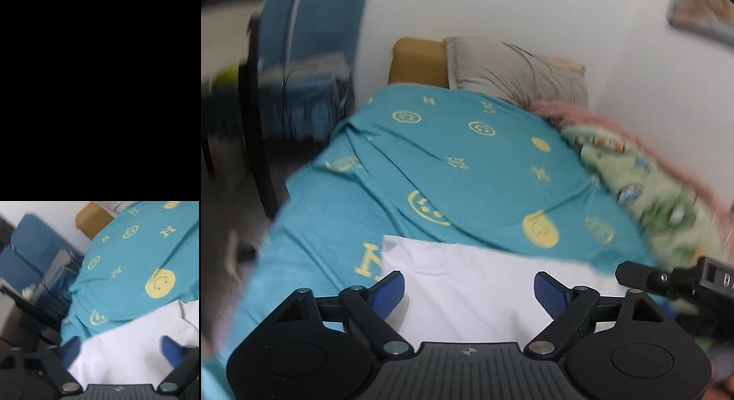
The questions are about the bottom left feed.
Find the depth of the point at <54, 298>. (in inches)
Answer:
45.4 inches
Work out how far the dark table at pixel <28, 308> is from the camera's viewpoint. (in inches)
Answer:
34.7 inches
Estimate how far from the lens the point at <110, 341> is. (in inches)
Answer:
10.5 inches
